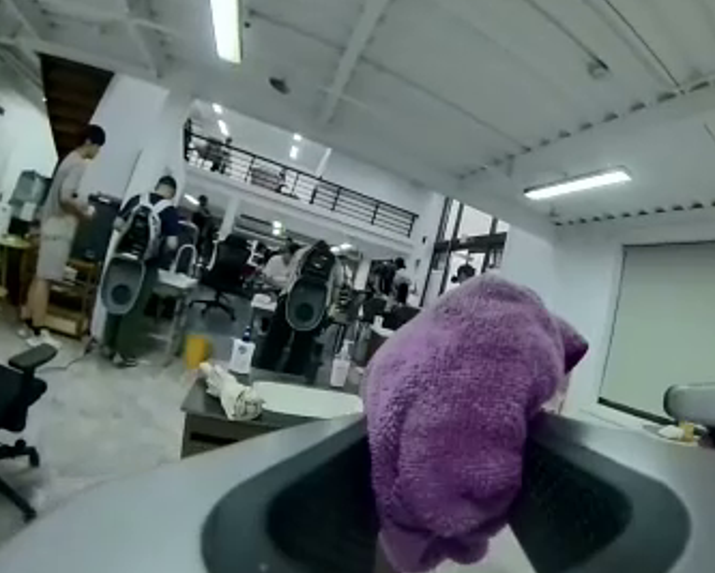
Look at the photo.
Q: Depth of the cloth seen at (467, 417) from the viewer? Roughly is fine. Answer in a sentence.
A: Along the camera's viewing axis, the cloth seen at (467, 417) is 7 centimetres out.
Q: How far off is the cloth seen at (467, 417) from the spot at (524, 7)? Roughly is fine. Answer in a sentence.
A: Measured in 3D, the distance from the spot at (524, 7) to the cloth seen at (467, 417) is 213 centimetres.
Q: Are the camera and the spot at (155, 155) less than 170 centimetres apart?
A: no
Q: The spot at (608, 134) is how far from the camera? Roughly is fine. Answer in a sentence.
A: From the viewpoint of this photo, the spot at (608, 134) is 183 centimetres away.
